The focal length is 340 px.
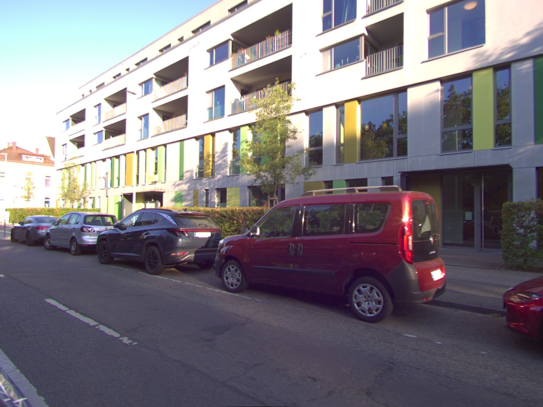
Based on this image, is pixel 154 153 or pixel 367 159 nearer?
pixel 367 159

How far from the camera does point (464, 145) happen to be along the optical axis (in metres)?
13.4

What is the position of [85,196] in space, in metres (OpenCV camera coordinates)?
(-20.50, -0.70, 36.57)

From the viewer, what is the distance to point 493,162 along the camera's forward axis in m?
12.8

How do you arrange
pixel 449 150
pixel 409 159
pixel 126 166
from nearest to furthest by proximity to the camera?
pixel 449 150
pixel 409 159
pixel 126 166

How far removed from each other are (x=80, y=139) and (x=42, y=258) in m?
36.2

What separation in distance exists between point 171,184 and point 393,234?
918 inches

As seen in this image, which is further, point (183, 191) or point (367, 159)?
point (183, 191)

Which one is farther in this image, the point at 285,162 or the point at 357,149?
the point at 357,149

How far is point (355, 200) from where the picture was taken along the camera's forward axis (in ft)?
16.8

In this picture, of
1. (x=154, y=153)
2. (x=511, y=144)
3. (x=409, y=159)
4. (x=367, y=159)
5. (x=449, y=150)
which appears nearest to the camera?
(x=511, y=144)

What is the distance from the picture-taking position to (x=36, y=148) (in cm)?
6284

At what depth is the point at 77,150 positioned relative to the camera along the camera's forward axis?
38281 millimetres

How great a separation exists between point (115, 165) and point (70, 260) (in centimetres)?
2540

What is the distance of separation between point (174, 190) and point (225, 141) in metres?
6.36

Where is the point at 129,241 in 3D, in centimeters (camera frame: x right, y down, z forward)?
(-378, 99, 892)

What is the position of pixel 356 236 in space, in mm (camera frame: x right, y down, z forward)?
(1221, 457, 4927)

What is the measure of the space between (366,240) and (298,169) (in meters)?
13.6

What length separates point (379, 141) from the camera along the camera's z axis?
3792 cm

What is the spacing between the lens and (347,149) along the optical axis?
19.9 meters

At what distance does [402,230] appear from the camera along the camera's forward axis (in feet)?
14.9

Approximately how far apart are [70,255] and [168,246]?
4.84 metres

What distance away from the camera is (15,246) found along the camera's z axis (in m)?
13.6
